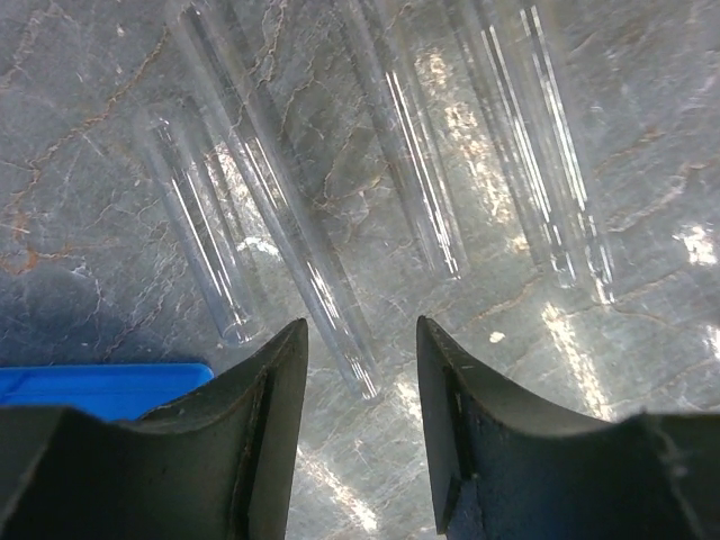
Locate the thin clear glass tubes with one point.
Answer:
[287,241]

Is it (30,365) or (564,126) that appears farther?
(30,365)

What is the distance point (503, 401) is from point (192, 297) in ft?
0.523

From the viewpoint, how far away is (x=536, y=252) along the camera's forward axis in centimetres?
20.3

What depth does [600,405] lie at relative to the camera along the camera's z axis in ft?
0.821

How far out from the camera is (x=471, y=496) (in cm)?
7.1

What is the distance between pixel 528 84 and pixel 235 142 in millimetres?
115

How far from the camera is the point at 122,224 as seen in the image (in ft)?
0.597

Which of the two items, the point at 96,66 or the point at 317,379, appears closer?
the point at 96,66

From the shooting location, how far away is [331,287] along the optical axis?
0.665 feet

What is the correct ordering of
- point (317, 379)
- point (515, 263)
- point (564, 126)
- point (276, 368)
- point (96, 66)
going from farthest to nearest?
point (317, 379)
point (515, 263)
point (564, 126)
point (96, 66)
point (276, 368)

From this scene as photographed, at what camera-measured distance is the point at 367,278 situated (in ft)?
0.663

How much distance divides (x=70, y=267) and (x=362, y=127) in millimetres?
138

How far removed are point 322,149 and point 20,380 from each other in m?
0.168

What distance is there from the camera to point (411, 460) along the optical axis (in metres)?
0.258

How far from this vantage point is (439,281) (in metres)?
0.206

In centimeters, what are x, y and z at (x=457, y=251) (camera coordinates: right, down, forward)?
(4.1, -0.9, 19.9)

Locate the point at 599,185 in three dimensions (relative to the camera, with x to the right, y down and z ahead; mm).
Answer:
(101, -38, 190)
